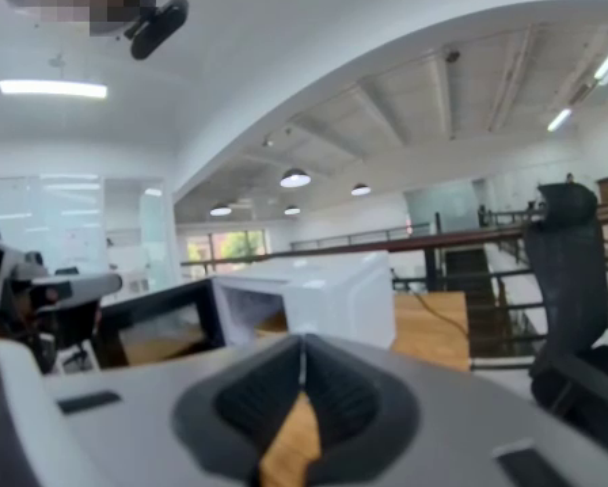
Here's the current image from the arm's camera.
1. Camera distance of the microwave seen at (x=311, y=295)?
30.0 centimetres.
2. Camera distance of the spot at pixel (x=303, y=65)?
122.5 centimetres.
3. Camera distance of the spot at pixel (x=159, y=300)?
41.2 centimetres.
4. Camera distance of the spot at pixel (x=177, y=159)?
289.5 centimetres.
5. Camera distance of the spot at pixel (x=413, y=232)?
518.8 centimetres.
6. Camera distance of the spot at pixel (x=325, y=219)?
633.7 centimetres.
